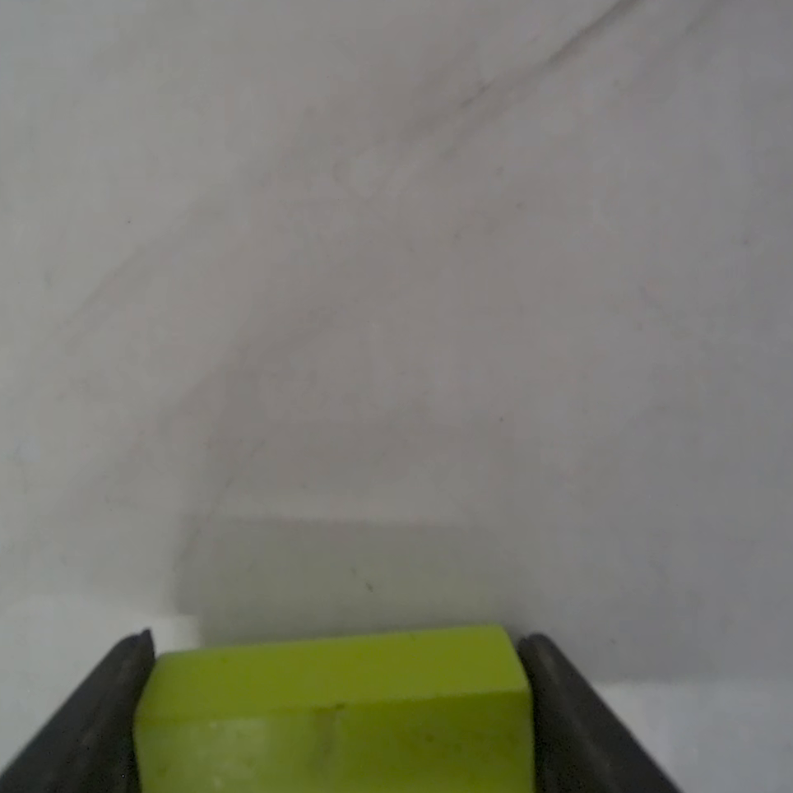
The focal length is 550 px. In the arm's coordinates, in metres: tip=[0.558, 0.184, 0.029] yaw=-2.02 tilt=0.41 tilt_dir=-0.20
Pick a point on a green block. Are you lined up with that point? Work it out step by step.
Green block: at (364, 739)
Spot straight below the gripper: (338, 665)
Error right in the image ≈ 0.006 m
Error up in the image ≈ -0.003 m
Image right, in the arm's axes = (cos(yaw), sin(yaw)) = (cos(-2.02), sin(-2.02)) = (-0.434, -0.901)
Image up, in the arm's axes = (-sin(yaw), cos(yaw)) = (0.901, -0.434)
Move = error right × image right + error up × image up = 0.006 × (-0.434, -0.901) + (-0.003) × (0.901, -0.434) = (-0.005, -0.004) m
New position = tip + move = (0.558, 0.184) + (-0.005, -0.004) = (0.553, 0.180) m
Length of the move = √((-0.005)² + (-0.004)²) = 0.006 m
Lined up (within 0.02 m)? 0.006 < 0.02, so yes
